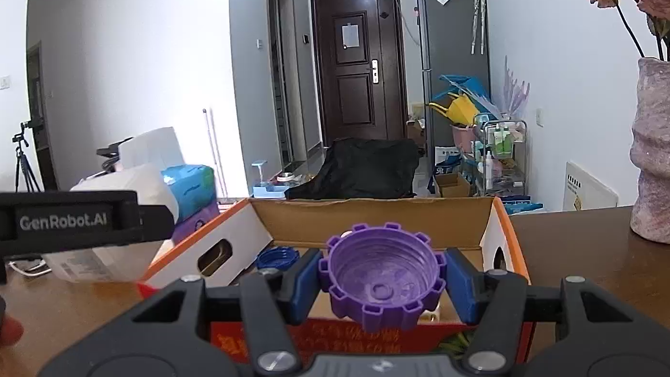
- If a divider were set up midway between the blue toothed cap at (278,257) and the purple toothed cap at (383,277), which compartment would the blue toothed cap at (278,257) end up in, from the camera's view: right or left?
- left
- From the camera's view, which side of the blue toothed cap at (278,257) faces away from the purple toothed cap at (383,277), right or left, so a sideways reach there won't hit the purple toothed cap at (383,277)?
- left
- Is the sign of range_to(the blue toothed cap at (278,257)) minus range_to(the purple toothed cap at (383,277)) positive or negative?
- positive
